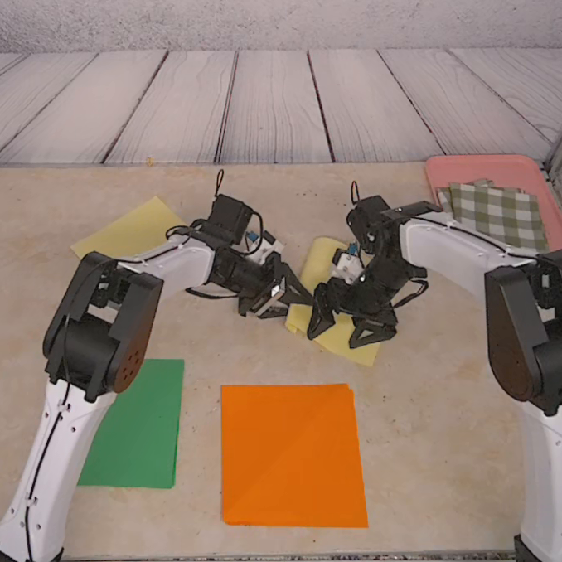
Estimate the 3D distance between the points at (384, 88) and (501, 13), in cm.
22.2
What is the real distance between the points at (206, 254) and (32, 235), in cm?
45.9
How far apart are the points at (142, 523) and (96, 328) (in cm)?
33.1
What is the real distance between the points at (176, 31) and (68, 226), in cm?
40.0
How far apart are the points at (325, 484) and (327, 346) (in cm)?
20.1
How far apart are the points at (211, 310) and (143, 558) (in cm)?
36.1
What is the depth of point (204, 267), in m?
0.821
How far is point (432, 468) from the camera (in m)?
0.862
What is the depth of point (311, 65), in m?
1.105
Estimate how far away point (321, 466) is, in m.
0.867
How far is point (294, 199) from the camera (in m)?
1.193
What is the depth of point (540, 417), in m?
0.590
